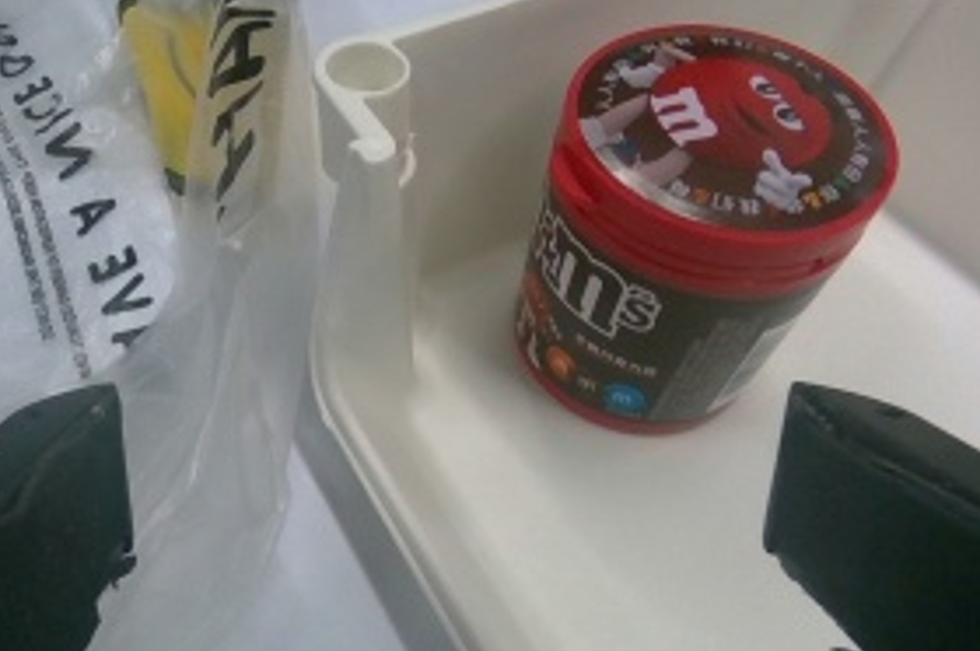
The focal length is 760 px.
(1) Quick one: is the red candy tub seen at (701, 225) under 4 inches wide?
Solution: Yep
(2) how long is the red candy tub seen at (701, 225) actually, not in the image
In inches, please.
Solution: 3.7
